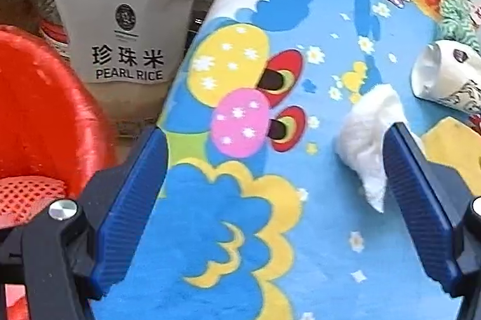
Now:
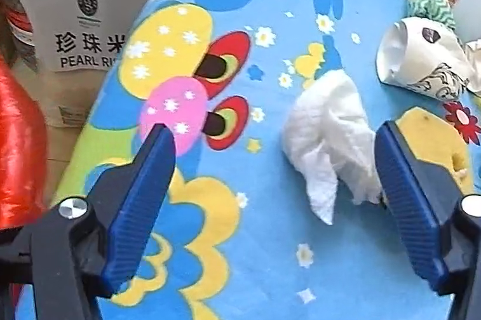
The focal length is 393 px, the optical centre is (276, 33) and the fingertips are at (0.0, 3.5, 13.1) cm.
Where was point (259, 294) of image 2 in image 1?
[320, 275]
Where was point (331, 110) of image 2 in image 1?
[382, 117]
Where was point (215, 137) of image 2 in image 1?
[278, 141]
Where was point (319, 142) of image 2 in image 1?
[371, 144]
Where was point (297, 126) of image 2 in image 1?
[352, 131]
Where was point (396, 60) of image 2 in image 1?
[429, 77]
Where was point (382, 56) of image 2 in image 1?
[416, 74]
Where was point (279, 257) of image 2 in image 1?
[336, 243]
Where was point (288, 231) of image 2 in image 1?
[342, 221]
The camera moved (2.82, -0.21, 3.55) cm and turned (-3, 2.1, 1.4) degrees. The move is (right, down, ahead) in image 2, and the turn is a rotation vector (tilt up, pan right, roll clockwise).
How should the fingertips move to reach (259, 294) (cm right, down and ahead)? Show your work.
Same point in image 1: (320, 275)
Lens distortion: too large to triangulate
Depth by eye ≈ 15.7 cm
Right of the camera ≈ -0.8 cm
Down from the camera ≈ 12.5 cm
From the fingertips = (right, down, depth) - fingertips = (-0.8, 12.5, 15.7) - (0.0, 3.5, 13.1) = (-0.8, 9.0, 2.6) cm
Would closing now pinch that exact spot? no
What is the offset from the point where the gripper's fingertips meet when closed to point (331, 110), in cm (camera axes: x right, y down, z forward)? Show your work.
Same point in image 1: (382, 117)
Lens distortion: too large to triangulate
Depth by eye ≈ 19.4 cm
Right of the camera = (x - centre x) * depth / focal length = (331 - 276) * 19.4 / 393 = 2.7 cm
Down from the camera = (y - centre y) * depth / focal length = (110 - 33) * 19.4 / 393 = 3.8 cm
From the fingertips = (right, down, depth) - fingertips = (2.7, 3.8, 19.4) - (0.0, 3.5, 13.1) = (2.7, 0.3, 6.3) cm
Would closing now pinch that exact spot? no
